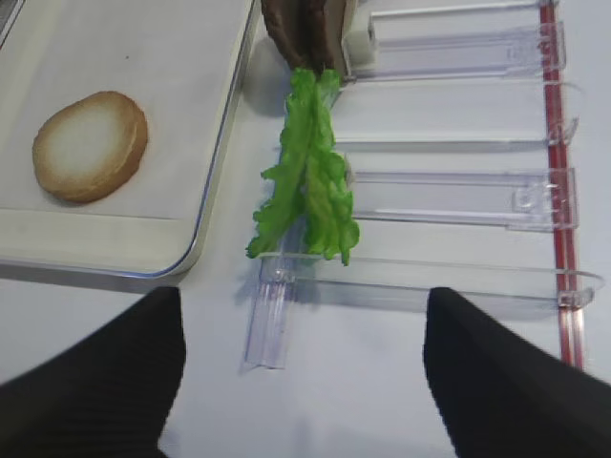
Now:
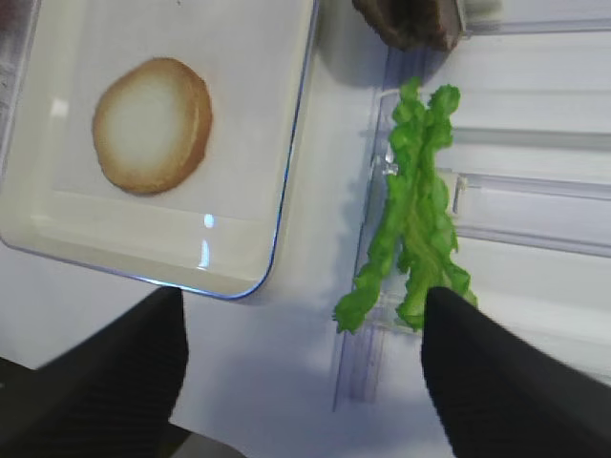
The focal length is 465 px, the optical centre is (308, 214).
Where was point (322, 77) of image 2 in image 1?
[244, 111]
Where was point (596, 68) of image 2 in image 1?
[440, 100]
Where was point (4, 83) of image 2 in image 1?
out of view
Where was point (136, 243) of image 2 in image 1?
[59, 249]
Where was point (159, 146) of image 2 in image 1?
[97, 157]
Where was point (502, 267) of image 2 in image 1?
[384, 238]
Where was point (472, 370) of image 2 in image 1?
on the gripper
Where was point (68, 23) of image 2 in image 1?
[21, 70]
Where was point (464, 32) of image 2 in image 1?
[350, 77]
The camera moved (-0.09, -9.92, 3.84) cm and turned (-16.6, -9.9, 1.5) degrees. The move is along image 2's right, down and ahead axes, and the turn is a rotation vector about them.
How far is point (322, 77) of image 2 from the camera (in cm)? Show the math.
In image 1: (244, 111)
Lens distortion: small
Corrected for the turn = (244, 111) rotated by (16.6, 9.9, -1.5) degrees = (318, -42)
Disparity in y = -42 - 77 = -119 px
Pixels from centre = -42 - 214 = -256 px
Depth = (focal length × move down - pixels from centre × move ahead) / disparity = (465 × (-9.92) - (-256) × 3.84) / (-119) = (-4612.8 - (-983.04)) / (-119) = -3629.76 / (-119) = 30.5 cm
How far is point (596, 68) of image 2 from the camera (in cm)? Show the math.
In image 1: (440, 100)
Lens distortion: small
Corrected for the turn = (440, 100) rotated by (16.6, 9.9, -1.5) degrees = (552, -80)
Disparity in y = -80 - 68 = -148 px
Pixels from centre = -80 - 214 = -294 px
Depth = (focal length × move down - pixels from centre × move ahead) / disparity = (465 × (-9.92) - (-294) × 3.84) / (-148) = (-4612.8 - (-1128.96)) / (-148) = -3483.84 / (-148) = 23.5 cm
